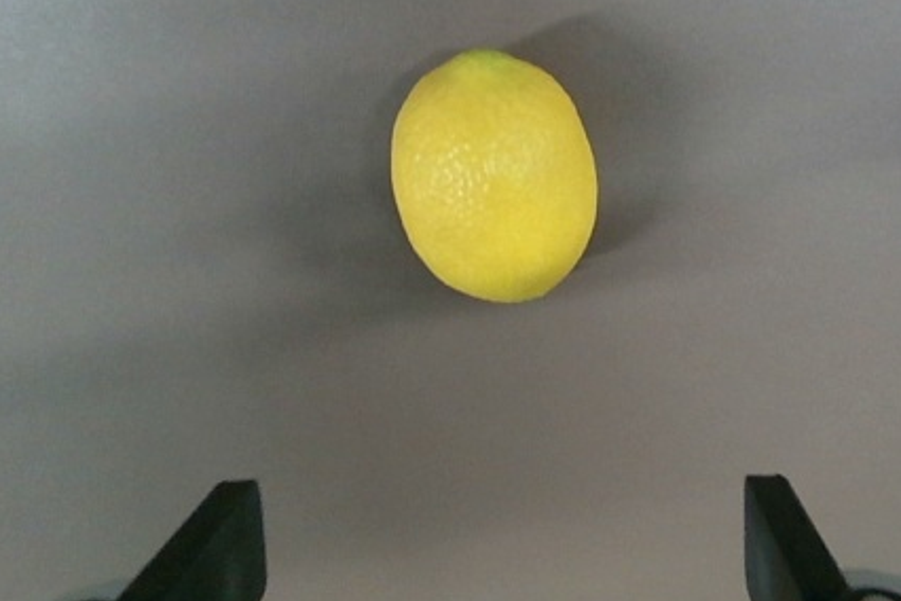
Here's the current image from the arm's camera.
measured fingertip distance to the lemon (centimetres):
10.4
